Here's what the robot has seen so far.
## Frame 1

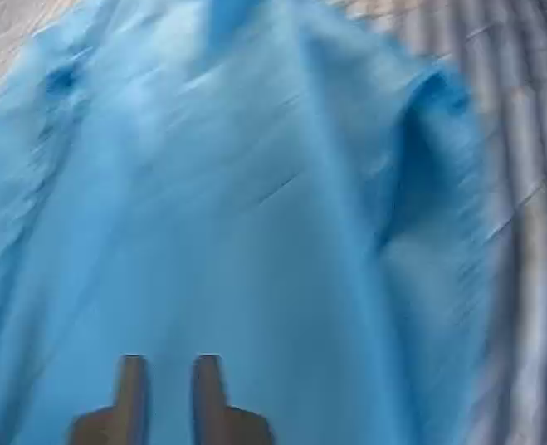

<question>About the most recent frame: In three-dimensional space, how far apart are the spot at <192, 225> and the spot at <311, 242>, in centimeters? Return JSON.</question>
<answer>{"result_cm": 8.2}</answer>
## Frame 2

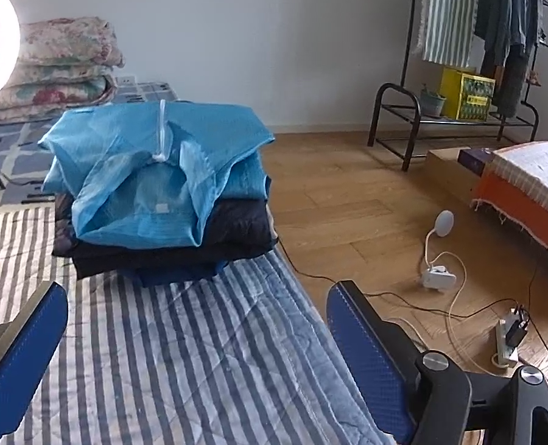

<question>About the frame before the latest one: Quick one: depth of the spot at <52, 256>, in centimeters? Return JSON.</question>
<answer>{"result_cm": 33.5}</answer>
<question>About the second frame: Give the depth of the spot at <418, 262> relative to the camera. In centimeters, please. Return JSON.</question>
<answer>{"result_cm": 126.9}</answer>
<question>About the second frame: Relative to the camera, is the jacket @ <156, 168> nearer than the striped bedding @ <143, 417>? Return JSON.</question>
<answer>{"result": false}</answer>
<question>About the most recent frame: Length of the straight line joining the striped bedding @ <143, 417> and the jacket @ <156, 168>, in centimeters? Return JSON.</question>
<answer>{"result_cm": 32.9}</answer>
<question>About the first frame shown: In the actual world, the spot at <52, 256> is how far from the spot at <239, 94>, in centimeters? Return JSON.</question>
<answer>{"result_cm": 17.3}</answer>
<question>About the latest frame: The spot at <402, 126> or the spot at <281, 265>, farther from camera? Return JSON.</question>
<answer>{"result": "spot at <402, 126>"}</answer>
